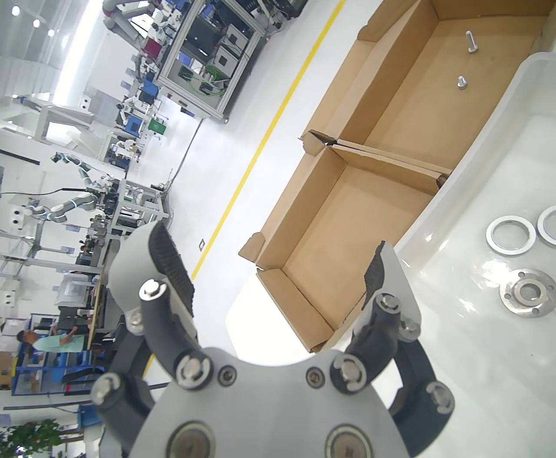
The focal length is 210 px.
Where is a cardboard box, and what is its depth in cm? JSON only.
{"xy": [346, 199], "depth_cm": 42.6}
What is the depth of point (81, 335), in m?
3.208
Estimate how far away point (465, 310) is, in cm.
25.5
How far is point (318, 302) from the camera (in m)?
0.415
